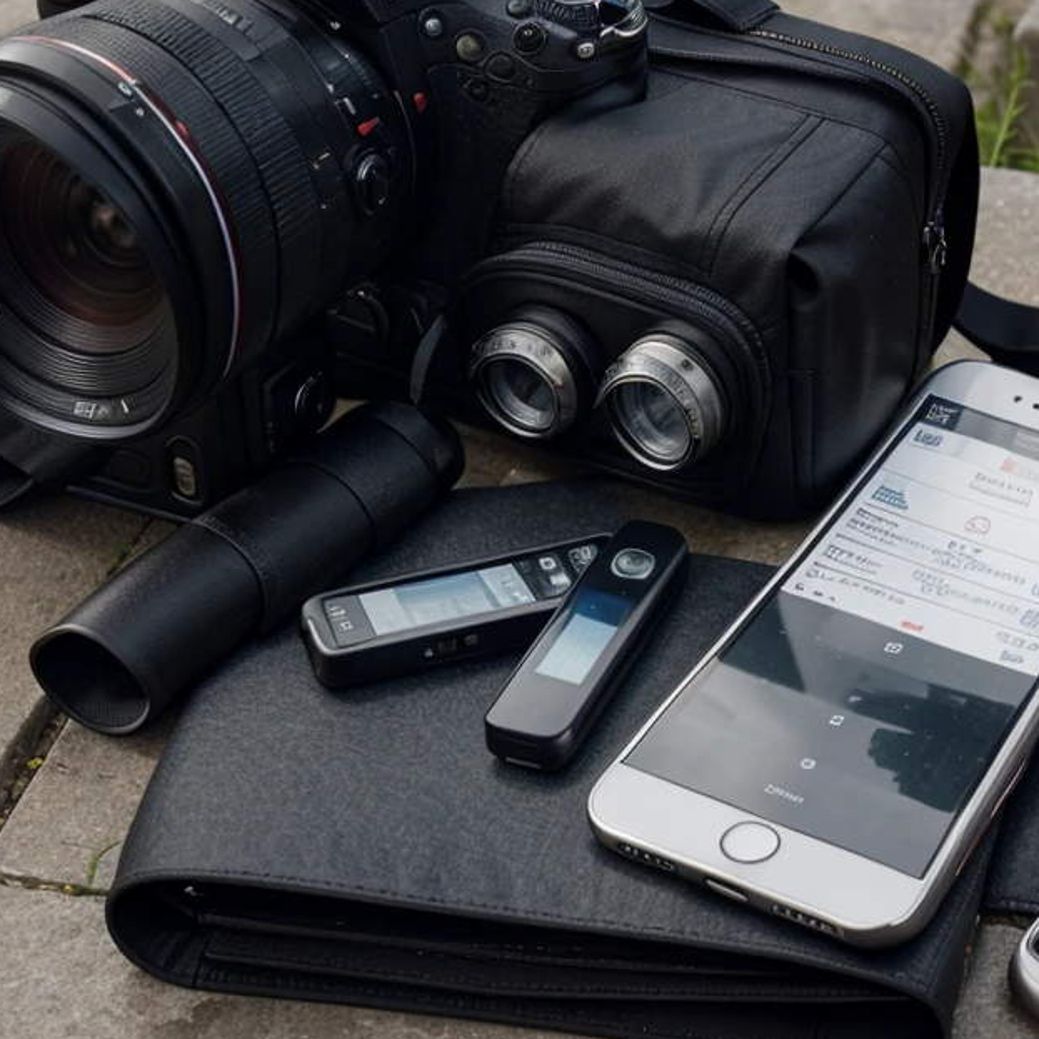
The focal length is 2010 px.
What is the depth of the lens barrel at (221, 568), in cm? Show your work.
Opposite edges: (56, 705), (437, 420)
True size ≈ 10.5 cm
Size in pixels = √((437 - 56)² + (705 - 420)²) = 476 px
Distance from the camera = focal length × true size / size in pixels = 2010 × 10.5 / 476 = 44.3 cm
